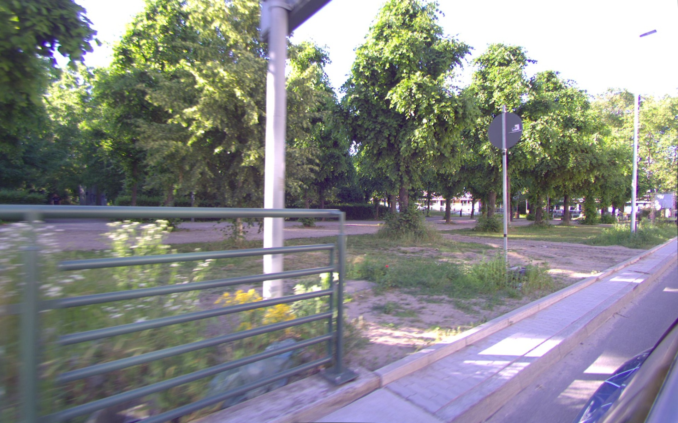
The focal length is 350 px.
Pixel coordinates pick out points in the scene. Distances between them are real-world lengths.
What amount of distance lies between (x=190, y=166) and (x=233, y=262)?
10.3 ft

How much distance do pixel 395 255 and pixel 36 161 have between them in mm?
30006

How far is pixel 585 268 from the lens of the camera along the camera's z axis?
7.82 metres

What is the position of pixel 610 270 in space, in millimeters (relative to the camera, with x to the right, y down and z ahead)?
(5867, 1285, 7449)

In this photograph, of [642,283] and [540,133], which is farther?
[540,133]

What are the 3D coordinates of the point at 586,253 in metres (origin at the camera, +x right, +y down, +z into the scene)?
(7.35, 1.30, 10.23)

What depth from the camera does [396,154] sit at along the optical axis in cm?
1423

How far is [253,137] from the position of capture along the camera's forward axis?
28.5 feet

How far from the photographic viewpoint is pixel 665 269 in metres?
8.55

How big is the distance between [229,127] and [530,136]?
1427 cm

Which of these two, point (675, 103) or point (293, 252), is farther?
point (675, 103)

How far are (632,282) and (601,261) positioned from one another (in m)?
2.45

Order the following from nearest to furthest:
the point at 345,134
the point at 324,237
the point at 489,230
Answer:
1. the point at 324,237
2. the point at 345,134
3. the point at 489,230

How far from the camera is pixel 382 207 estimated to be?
40855mm

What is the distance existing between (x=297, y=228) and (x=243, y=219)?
8.09 meters

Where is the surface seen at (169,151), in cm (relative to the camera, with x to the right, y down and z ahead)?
(-383, -126, 814)

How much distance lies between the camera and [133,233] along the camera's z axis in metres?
13.5

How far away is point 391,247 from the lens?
1069 cm

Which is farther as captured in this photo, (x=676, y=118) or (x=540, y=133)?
(x=676, y=118)

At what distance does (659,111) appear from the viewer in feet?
157

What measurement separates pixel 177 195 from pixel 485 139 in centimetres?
1521

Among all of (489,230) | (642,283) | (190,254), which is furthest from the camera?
(489,230)

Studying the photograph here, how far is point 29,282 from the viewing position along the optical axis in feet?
16.6
